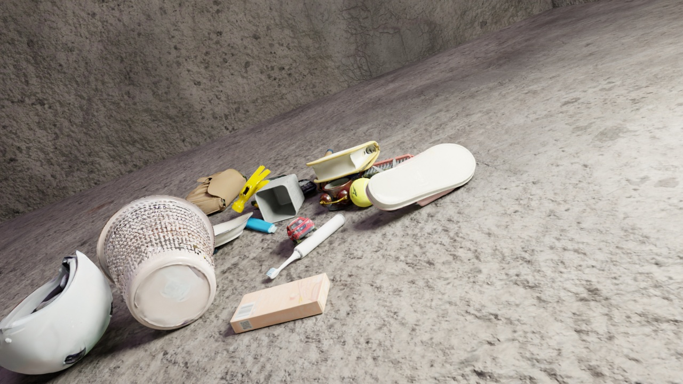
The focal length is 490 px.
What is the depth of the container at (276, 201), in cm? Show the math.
Edges: (258, 208), (302, 191)
Actual span ~ 12.1 cm
Span in pixels = sqrt((302 - 258)**2 + (208 - 191)**2) = 47 px
Depth = focal length * actual span / span in pixels = 490 * 12.1 / 47 = 126.1 cm
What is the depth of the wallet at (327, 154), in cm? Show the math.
Edges: (330, 148), (318, 190)
Actual span ~ 11.9 cm
Span in pixels = sqrt((330 - 318)**2 + (190 - 148)**2) = 44 px
Depth = focal length * actual span / span in pixels = 490 * 11.9 / 44 = 132.5 cm
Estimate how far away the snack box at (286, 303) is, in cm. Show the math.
Edges: (230, 320), (328, 293)
Actual span ~ 16.8 cm
Span in pixels = sqrt((328 - 230)**2 + (320 - 293)**2) = 102 px
Depth = focal length * actual span / span in pixels = 490 * 16.8 / 102 = 80.7 cm
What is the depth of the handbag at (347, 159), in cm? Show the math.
Edges: (314, 173), (379, 151)
Actual span ~ 17.2 cm
Span in pixels = sqrt((379 - 314)**2 + (173 - 151)**2) = 69 px
Depth = focal length * actual span / span in pixels = 490 * 17.2 / 69 = 122.1 cm
